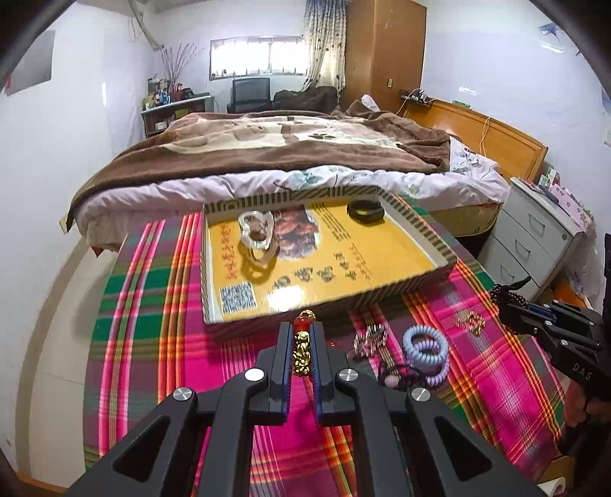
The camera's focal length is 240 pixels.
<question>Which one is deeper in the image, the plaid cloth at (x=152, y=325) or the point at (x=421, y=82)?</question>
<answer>point at (x=421, y=82)</answer>
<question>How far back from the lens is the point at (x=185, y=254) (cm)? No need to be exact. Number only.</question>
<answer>31</answer>
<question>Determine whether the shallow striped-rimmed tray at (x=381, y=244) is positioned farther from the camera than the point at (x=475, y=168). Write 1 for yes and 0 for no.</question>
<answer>0</answer>
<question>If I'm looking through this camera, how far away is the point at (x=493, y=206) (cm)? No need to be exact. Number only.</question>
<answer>79</answer>
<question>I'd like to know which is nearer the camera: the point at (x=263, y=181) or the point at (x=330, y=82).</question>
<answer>point at (x=263, y=181)</answer>
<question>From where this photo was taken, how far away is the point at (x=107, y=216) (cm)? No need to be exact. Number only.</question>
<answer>52</answer>
